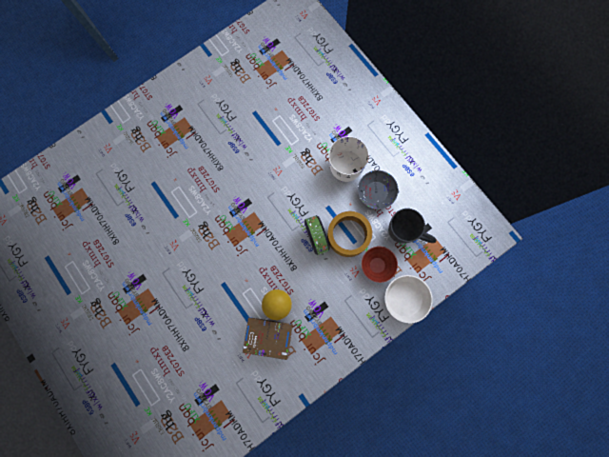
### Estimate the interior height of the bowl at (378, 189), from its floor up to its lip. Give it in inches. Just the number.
1

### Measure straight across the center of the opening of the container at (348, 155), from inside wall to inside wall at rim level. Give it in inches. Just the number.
3

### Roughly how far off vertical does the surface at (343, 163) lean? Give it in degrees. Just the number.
90

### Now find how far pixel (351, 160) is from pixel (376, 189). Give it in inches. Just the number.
4

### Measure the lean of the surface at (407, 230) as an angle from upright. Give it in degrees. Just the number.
89

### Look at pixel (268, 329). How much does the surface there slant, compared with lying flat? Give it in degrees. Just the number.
0

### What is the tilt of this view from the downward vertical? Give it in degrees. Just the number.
10

